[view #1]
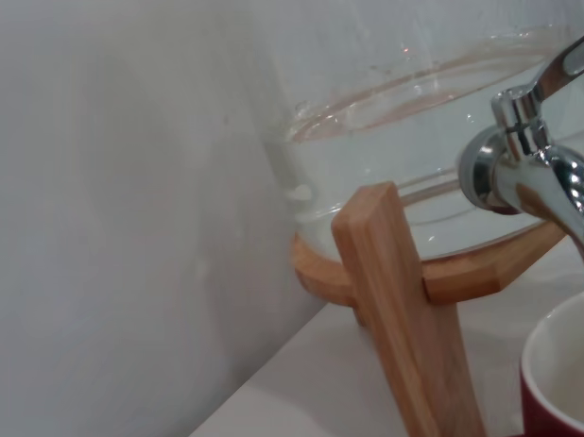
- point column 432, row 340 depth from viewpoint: 21.8 centimetres.
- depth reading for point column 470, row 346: 33.7 centimetres.
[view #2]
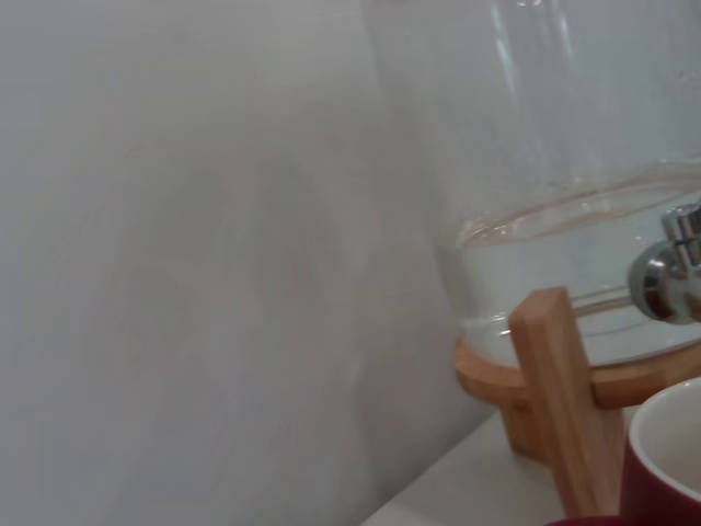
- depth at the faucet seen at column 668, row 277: 24.6 centimetres.
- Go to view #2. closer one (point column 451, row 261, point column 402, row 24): Point column 451, row 261.
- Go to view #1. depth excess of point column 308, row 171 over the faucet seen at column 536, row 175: 5.9 centimetres.
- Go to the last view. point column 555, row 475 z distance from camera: 25.5 centimetres.
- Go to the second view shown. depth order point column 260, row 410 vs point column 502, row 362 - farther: Point column 260, row 410.
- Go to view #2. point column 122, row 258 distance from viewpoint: 33.1 centimetres.
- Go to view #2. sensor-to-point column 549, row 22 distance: 29.4 centimetres.
